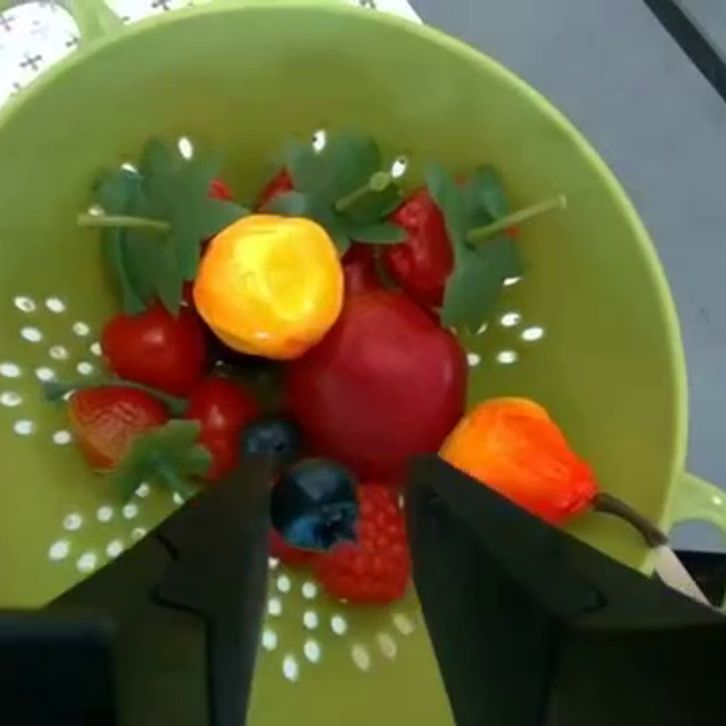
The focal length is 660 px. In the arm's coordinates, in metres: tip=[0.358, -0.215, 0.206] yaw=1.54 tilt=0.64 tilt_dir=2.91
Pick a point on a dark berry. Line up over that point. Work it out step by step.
Dark berry: at (317, 505)
Spot straight below the gripper: (324, 484)
Gap right in the picture ≈ -0.002 m
Gap up in the picture ≈ -0.004 m
Picture right, in the arm's axes = (cos(yaw), sin(yaw)) = (cos(1.54), sin(1.54)) = (0.031, 1.000)
Picture up, in the arm's axes = (-sin(yaw), cos(yaw)) = (-1.000, 0.031)
Move = gap right · picture right + gap up · picture up = -0.002 · (0.031, 1.000) + (-0.004) · (-1.000, 0.031) = (0.004, -0.002) m
New position = tip + move = (0.358, -0.215) + (0.004, -0.002) = (0.362, -0.217) m
Distance to move = √(0.004² + (-0.002)²) = 0.004 m
Lined up before moving (within 0.02 m)? 0.004 < 0.02, so yes
